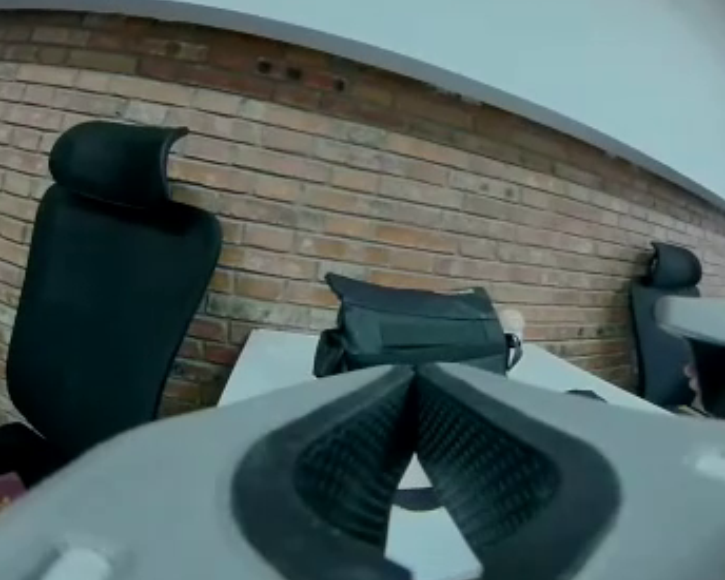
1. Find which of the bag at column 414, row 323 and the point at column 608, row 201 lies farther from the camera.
The point at column 608, row 201.
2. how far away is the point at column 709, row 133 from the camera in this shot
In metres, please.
Approximately 0.772 m.
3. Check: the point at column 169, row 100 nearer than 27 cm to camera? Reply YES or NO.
NO.
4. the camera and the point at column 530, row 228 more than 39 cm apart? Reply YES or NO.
YES.
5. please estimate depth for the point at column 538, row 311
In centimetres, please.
Approximately 90.2 cm.
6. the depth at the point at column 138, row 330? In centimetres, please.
Approximately 47.5 cm.
